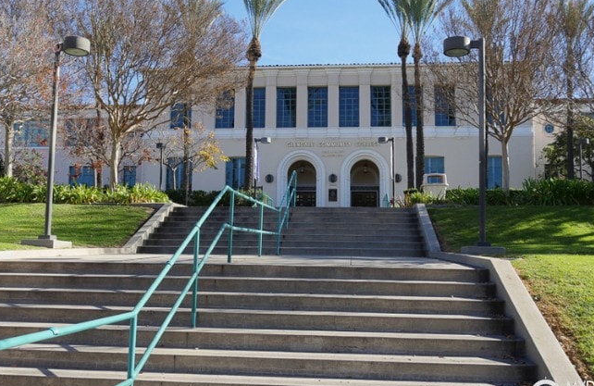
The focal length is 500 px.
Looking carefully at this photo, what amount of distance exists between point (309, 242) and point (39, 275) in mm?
6254

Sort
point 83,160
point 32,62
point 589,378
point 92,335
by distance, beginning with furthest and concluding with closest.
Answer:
point 83,160 > point 32,62 > point 92,335 > point 589,378

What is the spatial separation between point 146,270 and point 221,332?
2.09 m

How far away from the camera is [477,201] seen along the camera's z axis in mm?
14696

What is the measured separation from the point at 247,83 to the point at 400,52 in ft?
24.5

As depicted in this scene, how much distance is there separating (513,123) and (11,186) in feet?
53.7

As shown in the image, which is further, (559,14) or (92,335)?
(559,14)

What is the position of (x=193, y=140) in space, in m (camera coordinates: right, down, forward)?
(-5.79, -2.96, 28.37)

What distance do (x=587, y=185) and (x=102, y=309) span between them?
45.6 feet

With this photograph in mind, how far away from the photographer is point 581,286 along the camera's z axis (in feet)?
19.5

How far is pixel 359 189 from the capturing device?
30906 millimetres

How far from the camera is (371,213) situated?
1379 cm

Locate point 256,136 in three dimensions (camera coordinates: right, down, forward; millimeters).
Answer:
(-2410, -3377, 30260)

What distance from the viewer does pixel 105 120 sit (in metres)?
27.3

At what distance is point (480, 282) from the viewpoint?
20.4 ft

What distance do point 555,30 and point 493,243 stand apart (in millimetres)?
7006

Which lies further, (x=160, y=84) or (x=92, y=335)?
(x=160, y=84)

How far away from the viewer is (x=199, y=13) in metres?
17.8

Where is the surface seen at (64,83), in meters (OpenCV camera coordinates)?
(-8.58, -4.02, 18.69)

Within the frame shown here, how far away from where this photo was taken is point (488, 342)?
4.95 m

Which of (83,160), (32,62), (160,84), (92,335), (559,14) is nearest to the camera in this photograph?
(92,335)

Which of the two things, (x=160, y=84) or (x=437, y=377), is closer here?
(x=437, y=377)

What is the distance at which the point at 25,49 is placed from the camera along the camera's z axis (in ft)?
38.6
